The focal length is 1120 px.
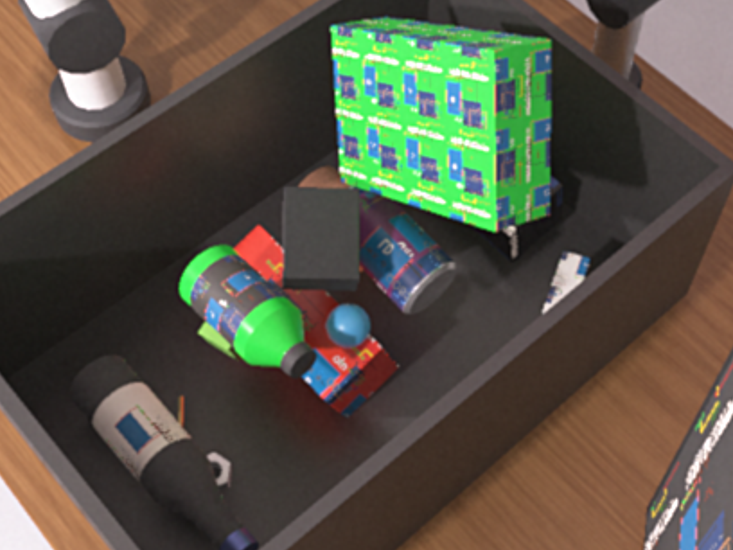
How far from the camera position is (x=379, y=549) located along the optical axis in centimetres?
98.3

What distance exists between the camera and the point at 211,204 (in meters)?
1.167

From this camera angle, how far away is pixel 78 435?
1093 millimetres

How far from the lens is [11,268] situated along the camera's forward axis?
1020 mm

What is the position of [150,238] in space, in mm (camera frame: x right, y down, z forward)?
(-216, -37, 1134)

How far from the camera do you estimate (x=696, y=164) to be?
0.995 m

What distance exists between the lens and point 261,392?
1110 mm

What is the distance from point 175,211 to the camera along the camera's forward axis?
1132 millimetres

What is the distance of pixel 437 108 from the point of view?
918mm

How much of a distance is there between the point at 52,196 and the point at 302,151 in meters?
0.312

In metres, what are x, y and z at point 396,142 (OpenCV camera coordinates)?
(0.026, -0.115, 0.974)

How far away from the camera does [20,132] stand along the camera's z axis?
1.293 meters

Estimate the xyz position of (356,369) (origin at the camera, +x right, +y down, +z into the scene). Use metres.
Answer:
(-0.009, 0.087, 1.031)
